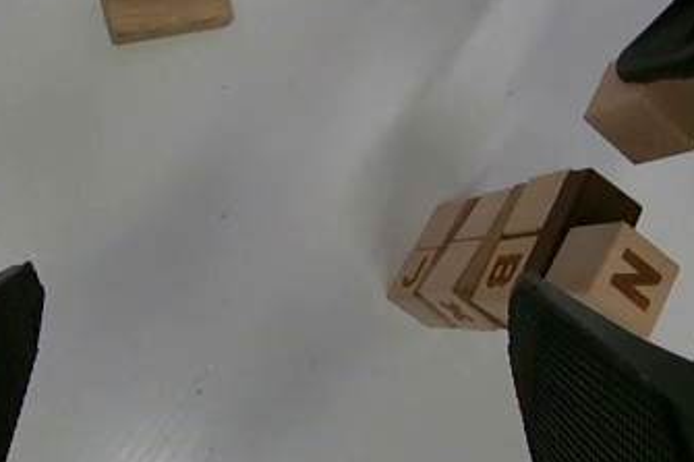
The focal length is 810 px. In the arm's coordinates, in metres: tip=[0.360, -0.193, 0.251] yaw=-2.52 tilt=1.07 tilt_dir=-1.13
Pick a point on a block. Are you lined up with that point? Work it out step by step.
Block: pixel (168, 1)
Going straight down, the gripper lands at: (121, 301)
Error right in the image ≈ 0.014 m
Error up in the image ≈ 0.143 m
Image right, in the arm's axes = (cos(yaw), sin(yaw)) = (cos(-2.52), sin(-2.52)) = (-0.813, -0.582)
Image up, in the arm's axes = (-sin(yaw), cos(yaw)) = (0.582, -0.813)
Move = error right · image right + error up · image up = 0.014 · (-0.813, -0.582) + 0.143 · (0.582, -0.813) = (0.072, -0.124) m
Target = tip + move = (0.360, -0.193) + (0.072, -0.124) = (0.432, -0.317) m
Distance to move = √(0.072² + (-0.124)²) = 0.143 m
Lined up (within 0.02 m)? 0.143 ≥ 0.02, so no
